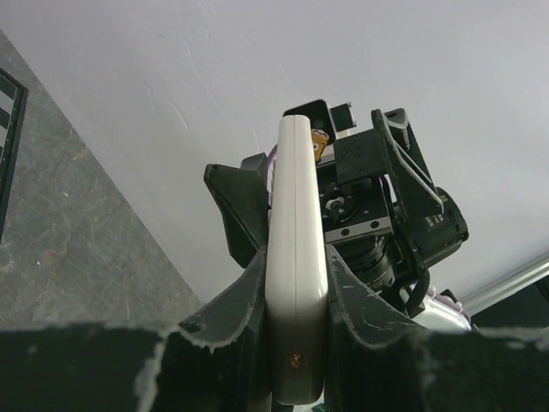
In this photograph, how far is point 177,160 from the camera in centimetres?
73.2

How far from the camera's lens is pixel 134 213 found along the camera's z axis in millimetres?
715

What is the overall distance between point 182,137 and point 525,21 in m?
0.692

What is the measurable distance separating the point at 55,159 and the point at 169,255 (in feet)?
0.872

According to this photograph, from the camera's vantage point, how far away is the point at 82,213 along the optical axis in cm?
57.3

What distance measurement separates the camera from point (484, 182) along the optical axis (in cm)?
74.3

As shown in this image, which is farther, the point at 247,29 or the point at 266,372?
the point at 247,29

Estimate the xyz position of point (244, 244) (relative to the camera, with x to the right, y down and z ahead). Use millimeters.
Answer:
(-18, 24, 233)

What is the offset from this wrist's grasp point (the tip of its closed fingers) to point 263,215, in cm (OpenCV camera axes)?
(-1.6, -1.3, 10.7)

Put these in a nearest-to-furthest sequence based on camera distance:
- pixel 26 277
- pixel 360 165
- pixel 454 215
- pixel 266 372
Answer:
pixel 266 372
pixel 360 165
pixel 454 215
pixel 26 277

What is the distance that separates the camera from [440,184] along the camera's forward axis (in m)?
0.745

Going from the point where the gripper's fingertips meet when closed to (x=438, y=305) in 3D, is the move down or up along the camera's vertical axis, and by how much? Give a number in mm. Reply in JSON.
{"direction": "down", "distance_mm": 105}

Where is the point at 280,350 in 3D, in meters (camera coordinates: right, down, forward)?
(0.002, 0.038, 0.097)

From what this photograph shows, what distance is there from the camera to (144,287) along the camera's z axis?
613 millimetres

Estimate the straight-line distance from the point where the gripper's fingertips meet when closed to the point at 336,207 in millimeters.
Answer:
129

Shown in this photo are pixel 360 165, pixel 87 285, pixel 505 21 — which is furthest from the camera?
pixel 505 21

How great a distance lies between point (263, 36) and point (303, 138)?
58.8 centimetres

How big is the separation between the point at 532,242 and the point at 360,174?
73.0 centimetres

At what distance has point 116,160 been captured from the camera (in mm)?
721

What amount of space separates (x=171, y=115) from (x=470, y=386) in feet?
2.425

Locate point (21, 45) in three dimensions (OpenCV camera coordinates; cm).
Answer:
(-43.7, -27.7, 67.2)

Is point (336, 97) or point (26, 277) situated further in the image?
point (336, 97)

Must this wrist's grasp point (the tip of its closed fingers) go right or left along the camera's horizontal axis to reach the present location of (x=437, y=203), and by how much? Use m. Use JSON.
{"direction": "right", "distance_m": 0.085}

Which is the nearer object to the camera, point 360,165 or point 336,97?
point 360,165

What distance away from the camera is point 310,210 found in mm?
122

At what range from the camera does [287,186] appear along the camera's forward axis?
134mm

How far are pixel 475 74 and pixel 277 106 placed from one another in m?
0.391
